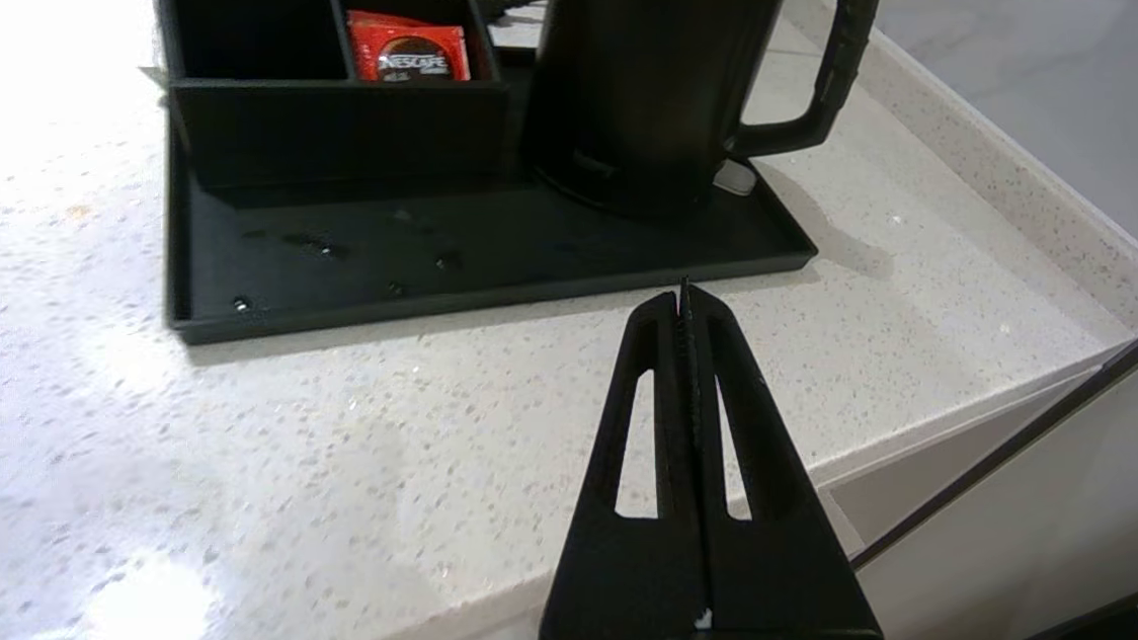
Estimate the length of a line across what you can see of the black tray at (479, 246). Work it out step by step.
Real span ≈ 35.0 cm
Opposite edges: (167, 238), (815, 255)
Apparent span = √((815 − 167)² + (255 − 238)²) = 648 px
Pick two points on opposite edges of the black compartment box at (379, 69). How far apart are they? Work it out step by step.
Real span ≈ 15.7 cm
Opposite edges: (169, 80), (497, 63)
Apparent span = √((497 − 169)² + (80 − 63)²) = 328 px
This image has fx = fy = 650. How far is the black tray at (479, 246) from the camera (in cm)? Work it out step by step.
Distance = focal length × real span ÷ apparent span = 650 × 35.0 ÷ 648 = 35.1 cm
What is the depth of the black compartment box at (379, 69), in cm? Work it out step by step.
Distance = focal length × real span ÷ apparent span = 650 × 15.7 ÷ 328 = 31.1 cm
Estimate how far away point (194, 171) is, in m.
0.321
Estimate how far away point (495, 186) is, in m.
0.389
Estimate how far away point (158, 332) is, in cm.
27.6
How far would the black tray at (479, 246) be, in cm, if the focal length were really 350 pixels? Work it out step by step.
Distance = focal length × real span ÷ apparent span = 350 × 35.0 ÷ 648 = 18.9 cm
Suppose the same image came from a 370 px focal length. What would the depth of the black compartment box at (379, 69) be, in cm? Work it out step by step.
Distance = focal length × real span ÷ apparent span = 370 × 15.7 ÷ 328 = 17.7 cm
